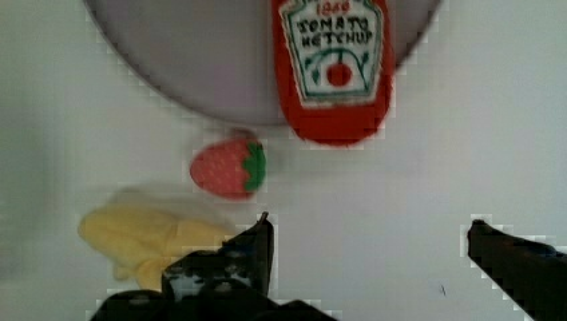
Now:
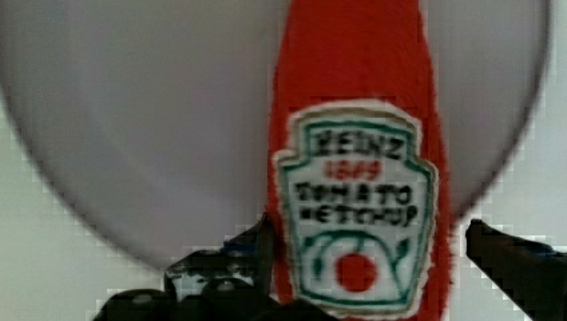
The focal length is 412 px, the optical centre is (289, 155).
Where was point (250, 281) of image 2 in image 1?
on the gripper
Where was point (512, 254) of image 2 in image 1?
on the gripper
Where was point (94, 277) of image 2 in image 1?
out of view
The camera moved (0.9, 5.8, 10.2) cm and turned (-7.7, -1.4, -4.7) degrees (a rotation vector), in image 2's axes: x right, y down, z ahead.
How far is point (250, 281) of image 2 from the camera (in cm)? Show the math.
Match in image 1: it moves with the camera, so can't triangulate
Estimated depth: about 10.7 cm
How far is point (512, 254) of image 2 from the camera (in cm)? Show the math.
Match in image 1: it moves with the camera, so can't triangulate
Estimated depth: about 13.7 cm
